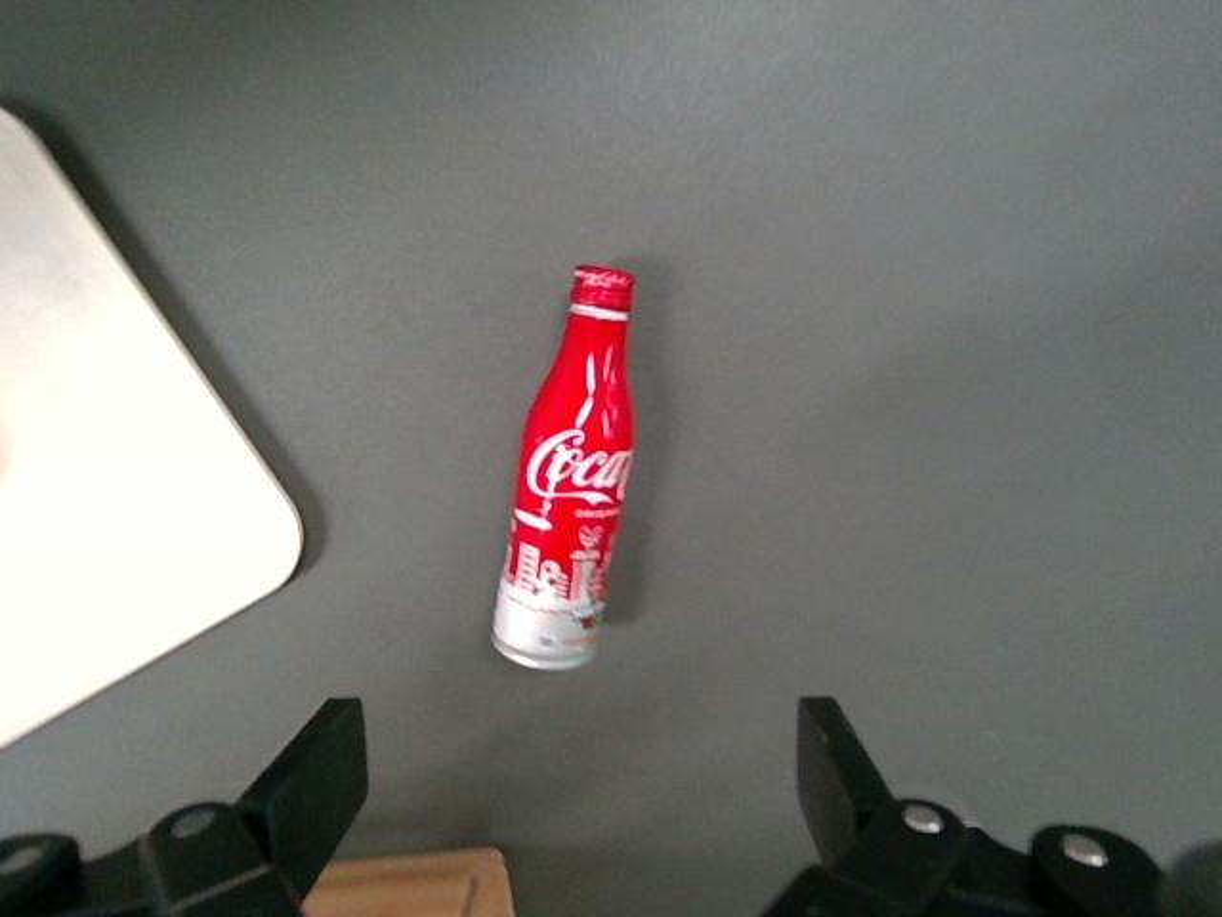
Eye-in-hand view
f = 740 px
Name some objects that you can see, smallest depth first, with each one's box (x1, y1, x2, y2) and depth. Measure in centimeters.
1. red coca-cola bottle: [493, 266, 634, 669], 32.1 cm
2. white board: [0, 111, 302, 747], 37.1 cm

